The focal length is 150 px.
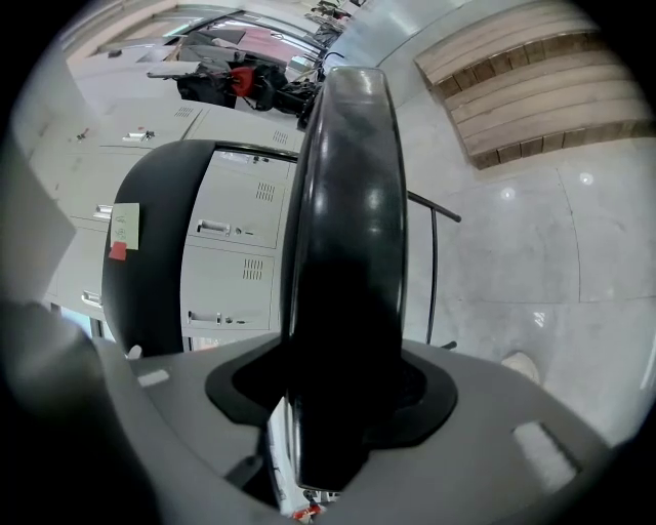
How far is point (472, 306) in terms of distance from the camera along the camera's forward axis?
0.533 meters

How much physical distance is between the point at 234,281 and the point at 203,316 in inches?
5.91

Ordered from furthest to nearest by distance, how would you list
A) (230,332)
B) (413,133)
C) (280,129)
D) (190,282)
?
1. (413,133)
2. (280,129)
3. (230,332)
4. (190,282)

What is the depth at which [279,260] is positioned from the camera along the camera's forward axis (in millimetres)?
538

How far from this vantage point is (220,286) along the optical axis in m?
0.424

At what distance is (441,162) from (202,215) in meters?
1.076

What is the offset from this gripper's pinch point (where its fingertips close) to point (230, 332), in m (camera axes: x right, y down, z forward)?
(-0.325, 0.190, 0.317)

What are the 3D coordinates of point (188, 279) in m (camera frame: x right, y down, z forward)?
(-0.438, 0.064, 0.369)

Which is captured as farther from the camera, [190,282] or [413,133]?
[413,133]

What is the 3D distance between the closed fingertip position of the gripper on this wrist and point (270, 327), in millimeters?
486

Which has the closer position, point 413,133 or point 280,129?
point 280,129

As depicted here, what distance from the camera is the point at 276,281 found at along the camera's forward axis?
52.7 cm

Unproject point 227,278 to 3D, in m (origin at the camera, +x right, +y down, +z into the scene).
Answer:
(-0.335, 0.064, 0.437)

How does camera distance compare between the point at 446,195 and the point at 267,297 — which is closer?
the point at 267,297

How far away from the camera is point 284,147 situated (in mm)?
570

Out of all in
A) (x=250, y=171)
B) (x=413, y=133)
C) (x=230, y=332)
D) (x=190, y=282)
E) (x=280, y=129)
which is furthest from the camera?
(x=413, y=133)

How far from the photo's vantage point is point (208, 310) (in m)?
0.395

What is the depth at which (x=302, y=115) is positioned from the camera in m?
1.002

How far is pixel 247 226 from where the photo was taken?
1.582 feet

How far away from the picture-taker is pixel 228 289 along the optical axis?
43.6 centimetres

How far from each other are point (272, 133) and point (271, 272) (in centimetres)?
59.3

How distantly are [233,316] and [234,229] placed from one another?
0.286 metres

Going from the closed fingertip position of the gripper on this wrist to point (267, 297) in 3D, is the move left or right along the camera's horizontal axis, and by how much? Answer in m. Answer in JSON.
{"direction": "left", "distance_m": 0.218}

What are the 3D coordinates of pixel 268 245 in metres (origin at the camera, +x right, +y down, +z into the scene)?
(-0.224, -0.045, 0.519)

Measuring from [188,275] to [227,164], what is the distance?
0.401 m

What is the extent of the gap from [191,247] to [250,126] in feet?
1.772

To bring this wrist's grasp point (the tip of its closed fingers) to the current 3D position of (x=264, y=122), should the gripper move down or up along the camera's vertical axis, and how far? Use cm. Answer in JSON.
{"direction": "up", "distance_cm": 65.5}
